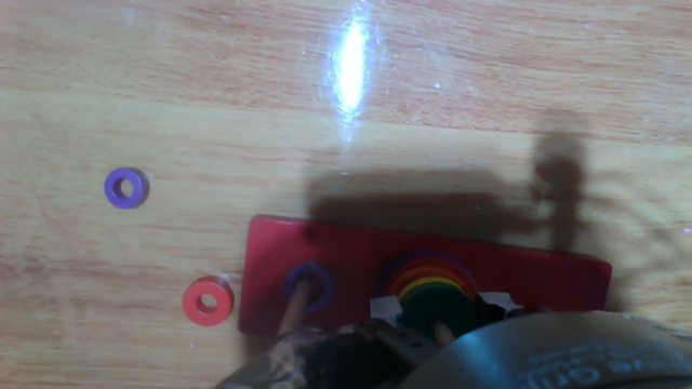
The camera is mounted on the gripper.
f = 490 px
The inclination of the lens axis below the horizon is 82°.
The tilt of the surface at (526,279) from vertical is 88°.
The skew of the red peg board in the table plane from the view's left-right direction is 0°.
